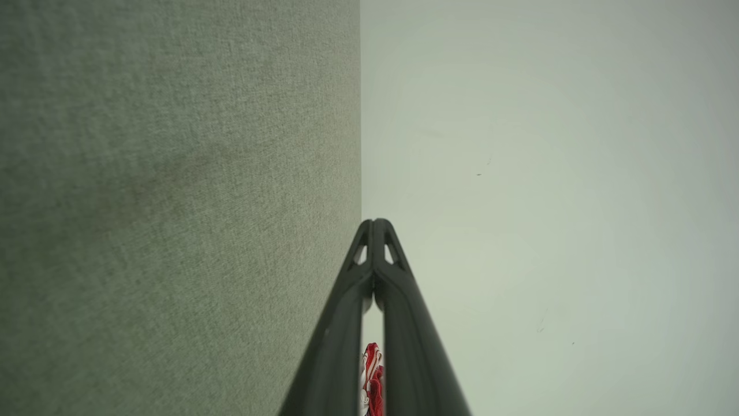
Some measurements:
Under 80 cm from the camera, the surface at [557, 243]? Yes.
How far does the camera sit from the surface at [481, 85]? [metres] Somewhere near 0.371 m.
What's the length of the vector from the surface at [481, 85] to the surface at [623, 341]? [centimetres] Roughly 48.7 cm.
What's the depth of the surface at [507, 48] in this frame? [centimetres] 35.4 cm, roughly.
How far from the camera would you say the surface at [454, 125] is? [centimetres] Around 38.6 cm.
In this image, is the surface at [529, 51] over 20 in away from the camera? No.
